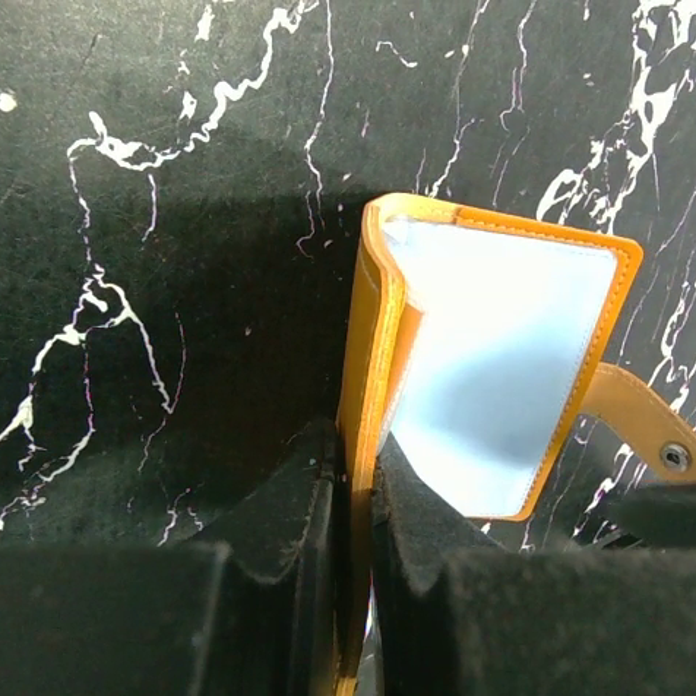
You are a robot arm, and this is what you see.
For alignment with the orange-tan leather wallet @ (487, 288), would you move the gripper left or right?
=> right
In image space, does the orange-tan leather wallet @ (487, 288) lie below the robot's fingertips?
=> no
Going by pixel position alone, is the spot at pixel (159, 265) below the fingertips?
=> no
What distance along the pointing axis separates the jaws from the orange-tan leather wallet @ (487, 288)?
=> approx. 4.1 cm
